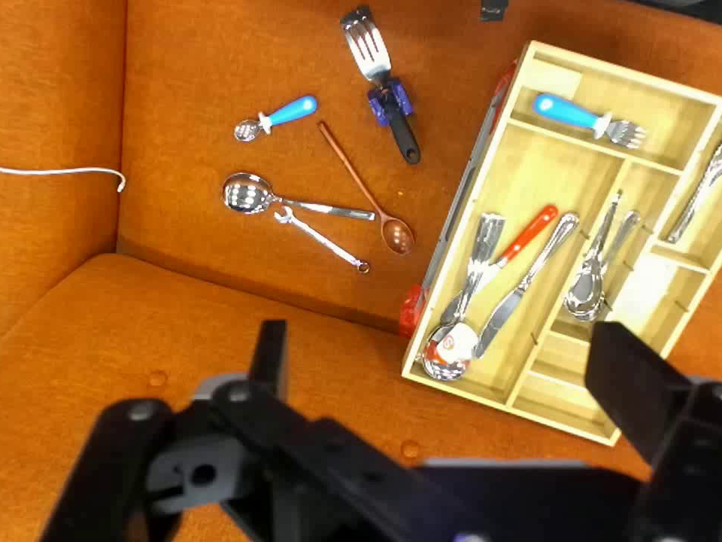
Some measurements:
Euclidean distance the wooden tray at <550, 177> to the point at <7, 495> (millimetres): 724
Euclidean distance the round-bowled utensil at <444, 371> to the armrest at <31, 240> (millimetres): 638
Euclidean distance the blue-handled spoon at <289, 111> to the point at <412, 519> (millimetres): 761
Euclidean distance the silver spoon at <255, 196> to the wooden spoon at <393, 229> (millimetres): 219
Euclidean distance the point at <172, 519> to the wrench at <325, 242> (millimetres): 762
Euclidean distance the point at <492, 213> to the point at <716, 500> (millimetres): 650
